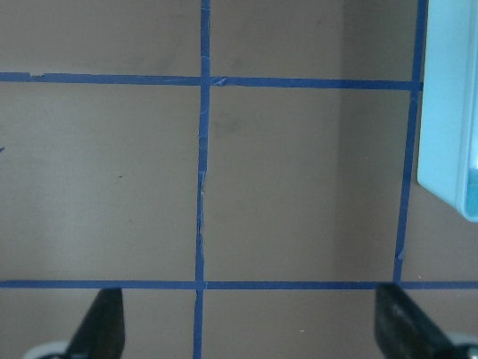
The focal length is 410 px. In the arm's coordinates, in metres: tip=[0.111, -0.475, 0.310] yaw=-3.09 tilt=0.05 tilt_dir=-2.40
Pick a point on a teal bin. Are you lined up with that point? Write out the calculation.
Teal bin: pixel (458, 157)
Where the gripper would land: (216, 173)
Gap right in the picture ≈ 0.232 m
Gap up in the picture ≈ 0.020 m
Picture right, in the arm's axes = (cos(yaw), sin(yaw)) = (cos(-3.09), sin(-3.09)) = (-0.999, -0.052)
Picture up, in the arm's axes = (-sin(yaw), cos(yaw)) = (0.052, -0.999)
Move = gap right × picture right + gap up × picture up = 0.232 × (-0.999, -0.052) + 0.020 × (0.052, -0.999) = (-0.231, -0.032) m
Target = tip + move = (0.111, -0.475) + (-0.231, -0.032) = (-0.120, -0.507) m
Distance to move = √((-0.231)² + (-0.032)²) = 0.233 m
Lined up (within 0.02 m)? 0.233 ≥ 0.02, so no
